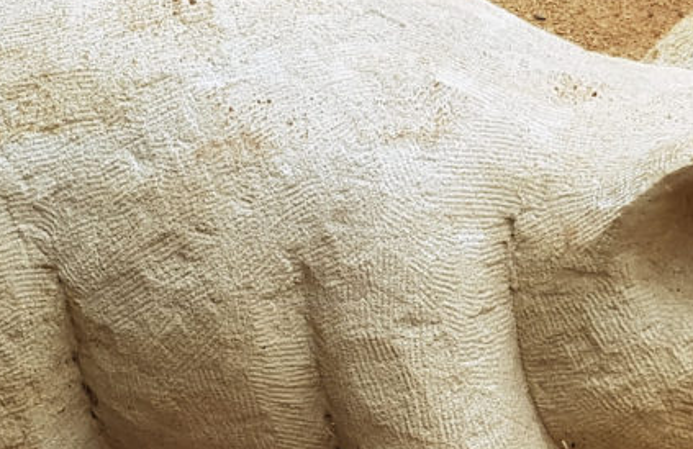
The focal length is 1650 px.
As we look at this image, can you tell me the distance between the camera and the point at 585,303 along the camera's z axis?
3385mm

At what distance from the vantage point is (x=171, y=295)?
11.2 feet

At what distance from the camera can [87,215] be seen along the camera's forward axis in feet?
11.3

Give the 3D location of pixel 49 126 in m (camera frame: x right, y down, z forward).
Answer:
(-0.62, -0.20, 3.48)

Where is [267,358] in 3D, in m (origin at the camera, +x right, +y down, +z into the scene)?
(-0.16, 0.28, 3.41)

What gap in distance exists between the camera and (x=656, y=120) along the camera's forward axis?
3.51 meters

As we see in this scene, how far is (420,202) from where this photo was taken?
337 cm

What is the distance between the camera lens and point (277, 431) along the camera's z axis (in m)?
3.50

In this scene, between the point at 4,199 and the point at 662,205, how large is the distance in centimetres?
136

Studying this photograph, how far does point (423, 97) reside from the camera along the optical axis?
349 centimetres

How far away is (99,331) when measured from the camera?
11.5 ft

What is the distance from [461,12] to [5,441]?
4.61 ft

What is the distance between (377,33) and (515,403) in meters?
0.85

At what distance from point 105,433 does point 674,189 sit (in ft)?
4.55

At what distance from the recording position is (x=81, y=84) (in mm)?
3508

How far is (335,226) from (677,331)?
2.40ft

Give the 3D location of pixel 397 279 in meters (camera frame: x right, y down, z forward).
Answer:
(0.10, 0.11, 3.33)

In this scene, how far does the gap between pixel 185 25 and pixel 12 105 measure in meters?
0.41
